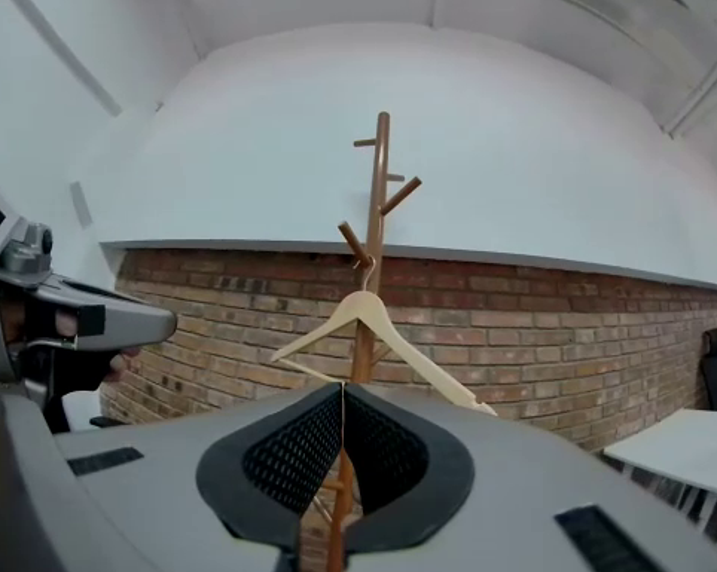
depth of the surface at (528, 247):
56.2 cm.
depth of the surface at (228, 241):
64.0 cm.
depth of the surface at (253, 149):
71.1 cm.
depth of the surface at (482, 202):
60.1 cm.
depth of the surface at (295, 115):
74.2 cm.
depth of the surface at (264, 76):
85.8 cm.
